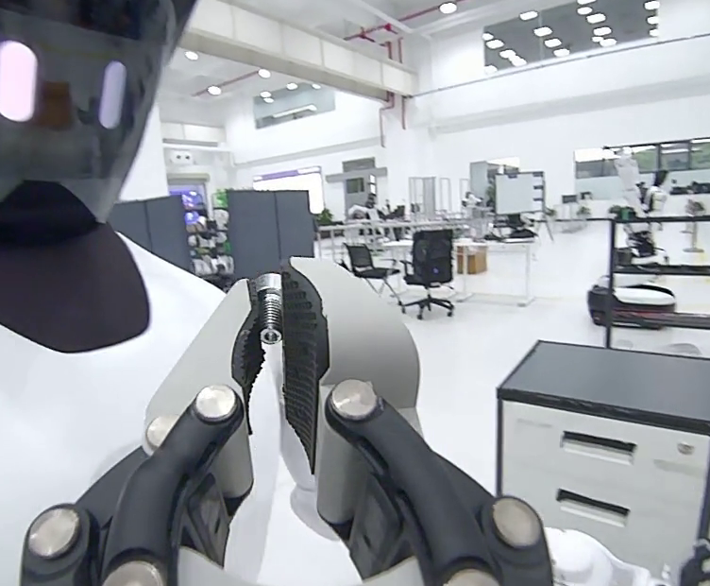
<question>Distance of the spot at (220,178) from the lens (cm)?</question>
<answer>652.9 centimetres</answer>
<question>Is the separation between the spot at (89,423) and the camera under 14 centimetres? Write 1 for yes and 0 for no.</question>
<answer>0</answer>
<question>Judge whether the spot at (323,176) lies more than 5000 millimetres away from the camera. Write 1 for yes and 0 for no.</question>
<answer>1</answer>
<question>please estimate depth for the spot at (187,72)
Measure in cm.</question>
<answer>608.2 centimetres</answer>
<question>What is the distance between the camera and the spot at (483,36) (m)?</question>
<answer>6.575 metres</answer>
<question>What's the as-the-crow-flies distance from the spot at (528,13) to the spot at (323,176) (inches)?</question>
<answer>140.5 inches</answer>
